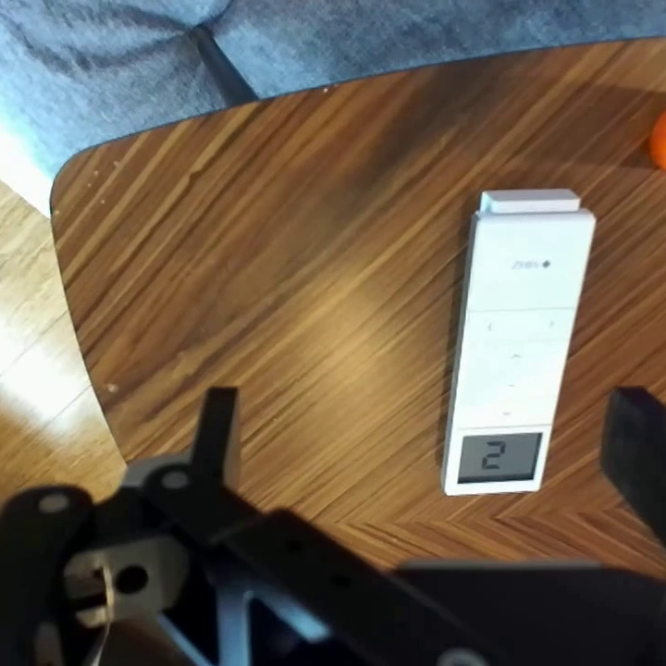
Quick check: is the white remote more than 20 mm wide? Reply YES or NO. -> YES
Keeping the camera still, which direction would the white strip have to move to be centred left-to-right in the image? Answer left or right. -> left
Direction in the image for moving the white remote to the white strip? Answer up or down. -> up
